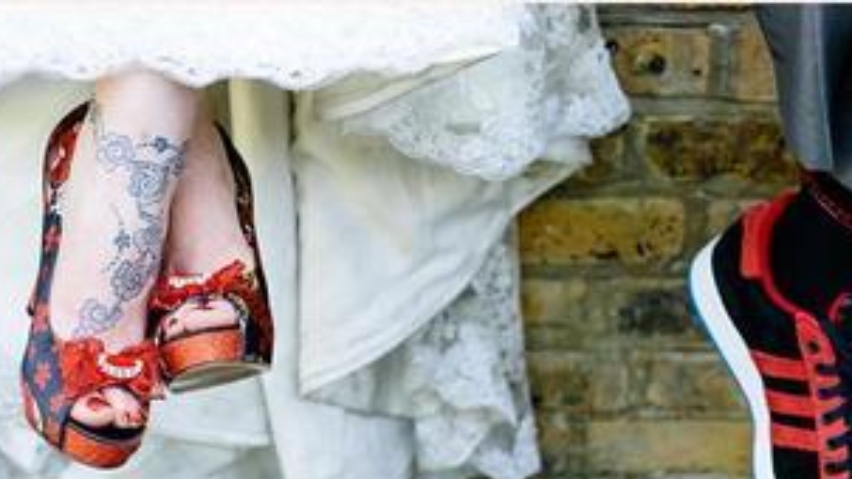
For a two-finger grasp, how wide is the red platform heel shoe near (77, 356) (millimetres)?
About 81 mm.
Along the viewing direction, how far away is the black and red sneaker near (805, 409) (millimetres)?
About 1880 mm.
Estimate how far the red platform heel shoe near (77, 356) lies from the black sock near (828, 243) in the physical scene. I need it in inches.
About 21.4 in.
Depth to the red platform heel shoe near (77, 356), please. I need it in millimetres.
About 1659 mm.
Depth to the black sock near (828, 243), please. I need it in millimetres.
About 1852 mm.
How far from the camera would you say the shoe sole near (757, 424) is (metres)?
About 1.902 m.
